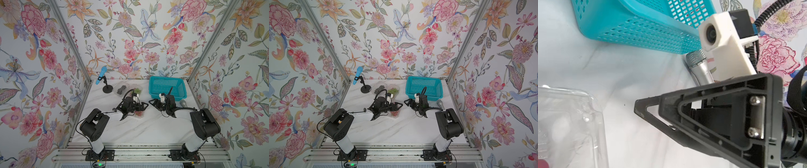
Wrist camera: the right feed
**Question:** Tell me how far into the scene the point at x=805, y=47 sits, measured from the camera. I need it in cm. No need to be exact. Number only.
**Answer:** 55

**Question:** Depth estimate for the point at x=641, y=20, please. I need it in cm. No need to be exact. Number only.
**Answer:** 20

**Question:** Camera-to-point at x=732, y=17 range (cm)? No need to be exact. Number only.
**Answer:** 20

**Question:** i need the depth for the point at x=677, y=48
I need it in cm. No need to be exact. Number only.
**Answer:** 39

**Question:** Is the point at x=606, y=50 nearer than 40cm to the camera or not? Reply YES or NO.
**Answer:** YES.

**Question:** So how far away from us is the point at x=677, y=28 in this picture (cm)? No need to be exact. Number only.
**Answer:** 25

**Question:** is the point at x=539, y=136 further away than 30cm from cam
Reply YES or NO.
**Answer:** NO.

